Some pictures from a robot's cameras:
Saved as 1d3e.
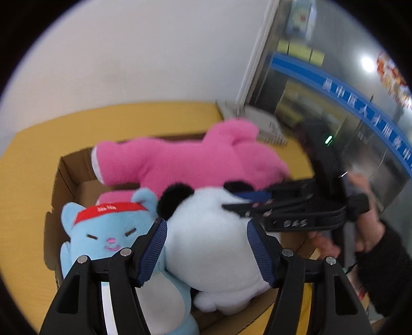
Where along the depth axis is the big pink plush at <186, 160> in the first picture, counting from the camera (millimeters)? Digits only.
235
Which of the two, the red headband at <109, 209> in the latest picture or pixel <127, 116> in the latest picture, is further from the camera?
pixel <127, 116> in the latest picture
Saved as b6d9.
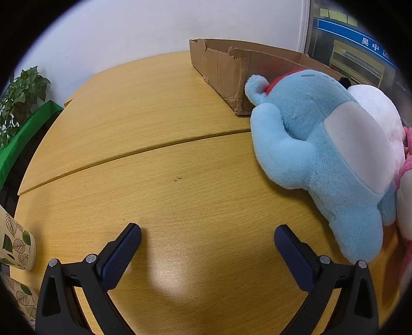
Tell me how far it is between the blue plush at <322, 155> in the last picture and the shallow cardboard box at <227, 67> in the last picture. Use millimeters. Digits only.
180
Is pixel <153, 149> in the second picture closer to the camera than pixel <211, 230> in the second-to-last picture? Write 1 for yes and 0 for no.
0
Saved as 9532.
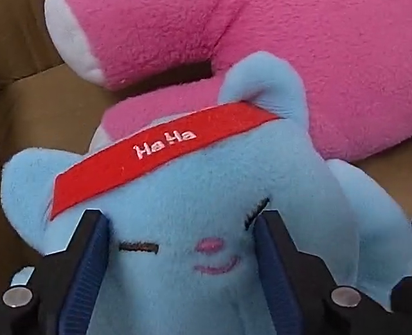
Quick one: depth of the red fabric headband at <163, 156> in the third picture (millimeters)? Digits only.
125
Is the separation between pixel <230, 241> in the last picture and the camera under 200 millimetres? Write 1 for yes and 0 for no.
1
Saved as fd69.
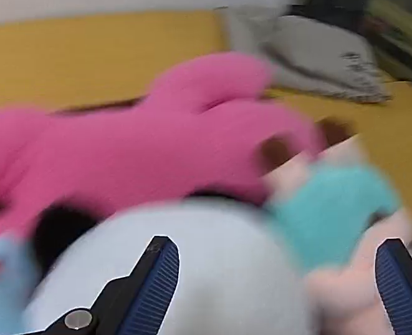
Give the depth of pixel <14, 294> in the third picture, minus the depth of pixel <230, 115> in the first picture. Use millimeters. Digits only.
-556
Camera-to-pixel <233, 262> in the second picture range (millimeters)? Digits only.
118
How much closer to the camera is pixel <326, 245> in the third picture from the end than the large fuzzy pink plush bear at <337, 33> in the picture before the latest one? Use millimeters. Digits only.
71
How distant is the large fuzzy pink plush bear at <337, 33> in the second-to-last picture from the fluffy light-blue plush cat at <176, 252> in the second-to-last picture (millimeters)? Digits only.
140
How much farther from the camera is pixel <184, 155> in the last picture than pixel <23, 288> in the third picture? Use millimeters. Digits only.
202
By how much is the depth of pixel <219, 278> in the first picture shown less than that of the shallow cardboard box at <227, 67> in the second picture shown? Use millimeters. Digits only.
56
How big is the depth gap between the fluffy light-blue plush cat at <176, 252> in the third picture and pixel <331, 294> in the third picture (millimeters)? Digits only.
34
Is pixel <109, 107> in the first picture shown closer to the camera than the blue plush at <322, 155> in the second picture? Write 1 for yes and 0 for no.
0
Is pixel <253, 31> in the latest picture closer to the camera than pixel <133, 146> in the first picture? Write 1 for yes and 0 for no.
0
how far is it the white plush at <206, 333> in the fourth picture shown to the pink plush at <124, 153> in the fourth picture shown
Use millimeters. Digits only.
153
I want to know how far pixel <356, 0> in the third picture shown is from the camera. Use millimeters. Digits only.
187
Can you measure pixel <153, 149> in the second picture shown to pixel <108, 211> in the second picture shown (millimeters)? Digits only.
95
